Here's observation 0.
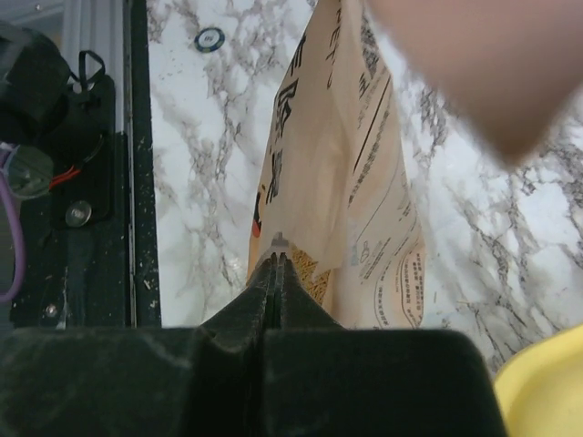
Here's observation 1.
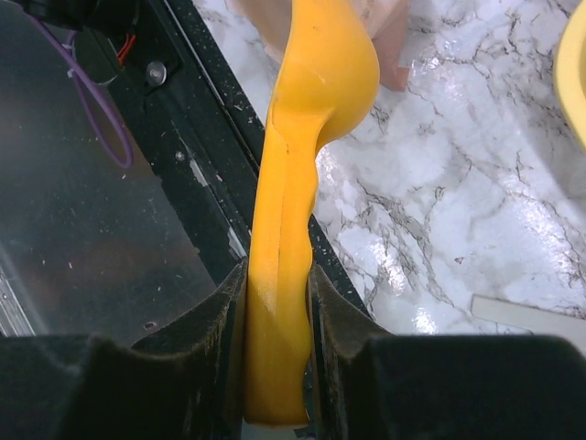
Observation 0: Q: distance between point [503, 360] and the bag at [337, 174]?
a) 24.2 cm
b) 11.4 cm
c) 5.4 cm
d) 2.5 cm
a
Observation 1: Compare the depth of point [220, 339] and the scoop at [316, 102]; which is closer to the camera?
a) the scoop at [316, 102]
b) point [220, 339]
b
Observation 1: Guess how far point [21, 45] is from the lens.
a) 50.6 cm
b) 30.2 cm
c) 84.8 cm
a
